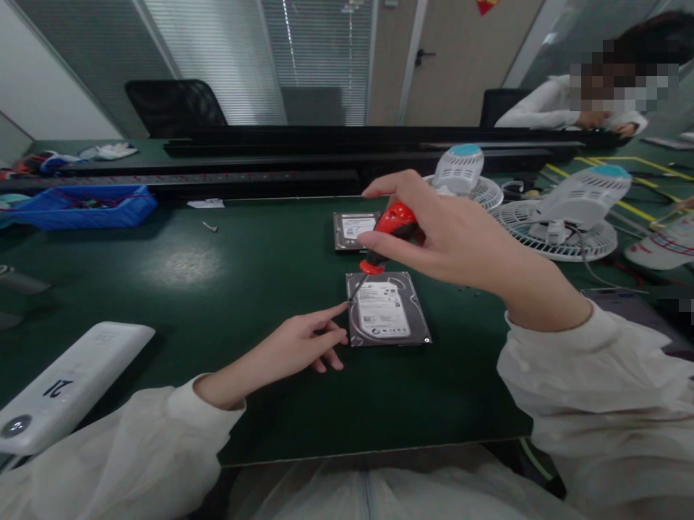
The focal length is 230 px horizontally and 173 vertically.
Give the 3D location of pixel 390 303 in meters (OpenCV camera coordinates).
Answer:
(0.062, 0.081, 0.315)

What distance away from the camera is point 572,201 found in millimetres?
349

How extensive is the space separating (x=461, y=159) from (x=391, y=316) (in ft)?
1.349

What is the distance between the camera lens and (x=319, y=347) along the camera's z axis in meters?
0.234

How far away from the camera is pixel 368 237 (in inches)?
6.49

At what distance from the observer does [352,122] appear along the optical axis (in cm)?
244.8

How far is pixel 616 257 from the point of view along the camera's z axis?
41.3cm

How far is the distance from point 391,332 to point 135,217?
0.589 meters

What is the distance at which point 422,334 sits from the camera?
0.917 feet

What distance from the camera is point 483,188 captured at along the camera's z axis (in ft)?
1.655

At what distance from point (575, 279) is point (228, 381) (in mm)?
557

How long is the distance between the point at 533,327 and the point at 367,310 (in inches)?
7.06

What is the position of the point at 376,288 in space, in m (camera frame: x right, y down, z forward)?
(0.044, 0.056, 0.337)

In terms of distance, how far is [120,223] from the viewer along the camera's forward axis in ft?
1.527

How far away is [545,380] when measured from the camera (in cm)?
17.8

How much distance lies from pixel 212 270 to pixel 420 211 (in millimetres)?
367

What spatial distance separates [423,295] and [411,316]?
1.96 inches

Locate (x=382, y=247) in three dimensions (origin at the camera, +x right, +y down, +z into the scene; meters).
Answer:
(0.026, -0.012, 0.164)
